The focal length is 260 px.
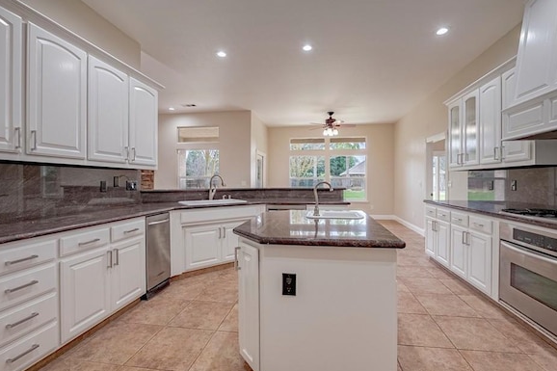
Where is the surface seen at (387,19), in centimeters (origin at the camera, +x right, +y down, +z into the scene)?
(117, -176, 270)

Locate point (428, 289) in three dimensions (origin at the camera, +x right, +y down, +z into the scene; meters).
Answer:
(1.66, 1.15, 2.82)

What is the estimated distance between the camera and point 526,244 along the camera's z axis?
6.55 feet

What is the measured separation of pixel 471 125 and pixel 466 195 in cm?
121

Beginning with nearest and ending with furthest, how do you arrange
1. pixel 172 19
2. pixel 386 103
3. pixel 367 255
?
pixel 367 255
pixel 172 19
pixel 386 103

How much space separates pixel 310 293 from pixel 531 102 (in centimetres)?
232

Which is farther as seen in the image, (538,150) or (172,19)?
(172,19)

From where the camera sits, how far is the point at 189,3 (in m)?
2.55

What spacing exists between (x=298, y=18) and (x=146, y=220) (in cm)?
263

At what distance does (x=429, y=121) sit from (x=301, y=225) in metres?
4.74

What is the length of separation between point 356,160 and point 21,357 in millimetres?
7798

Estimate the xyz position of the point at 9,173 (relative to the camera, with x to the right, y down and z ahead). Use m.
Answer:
(-2.01, -0.09, 2.04)

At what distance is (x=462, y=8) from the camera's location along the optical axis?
250cm

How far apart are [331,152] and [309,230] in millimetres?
6873

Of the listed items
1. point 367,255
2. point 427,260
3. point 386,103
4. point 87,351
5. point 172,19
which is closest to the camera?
point 367,255

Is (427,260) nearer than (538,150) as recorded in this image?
No

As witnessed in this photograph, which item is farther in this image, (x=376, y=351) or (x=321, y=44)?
(x=321, y=44)

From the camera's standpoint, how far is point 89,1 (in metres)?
2.57

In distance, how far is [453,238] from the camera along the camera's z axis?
302 centimetres

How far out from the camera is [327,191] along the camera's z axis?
174 inches

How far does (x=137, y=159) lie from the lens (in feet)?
9.65

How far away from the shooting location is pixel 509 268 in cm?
219

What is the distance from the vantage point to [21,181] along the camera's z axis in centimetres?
211
